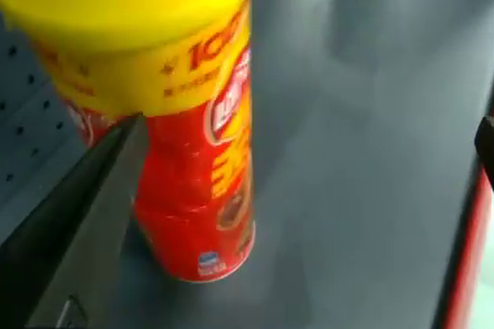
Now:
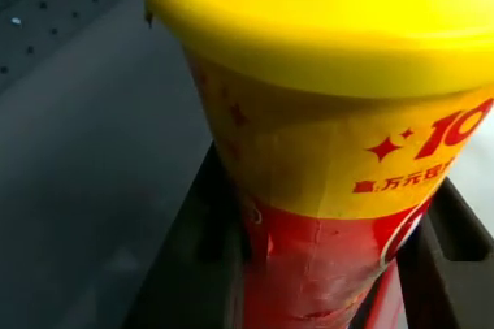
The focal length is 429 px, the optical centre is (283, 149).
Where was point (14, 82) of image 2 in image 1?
[42, 156]
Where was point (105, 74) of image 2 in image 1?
hidden
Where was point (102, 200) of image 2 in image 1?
[141, 293]
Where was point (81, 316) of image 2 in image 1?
out of view
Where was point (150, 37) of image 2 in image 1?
hidden
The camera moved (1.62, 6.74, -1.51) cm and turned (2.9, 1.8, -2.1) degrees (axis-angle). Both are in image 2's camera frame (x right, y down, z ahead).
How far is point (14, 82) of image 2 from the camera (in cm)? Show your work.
In image 1: (42, 156)
Lens distortion: small
Corrected for the turn = (42, 156) rotated by (-2.9, -1.8, 2.1) degrees = (23, 169)
Parallax in y = 169 - 82 = 87 px
Pixels from centre = 169 - 149 = 20 px
Depth = (focal length * move down - pixels from centre * move ahead) / parallax = (429 * 6.74 - 20 * (-1.51)) / 87 = (2891.46 - (-30.2)) / 87 = 2921.66 / 87 = 33.6 cm
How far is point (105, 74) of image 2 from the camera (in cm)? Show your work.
In image 1: hidden, so can't triangulate
Depth ≈ 35.0 cm
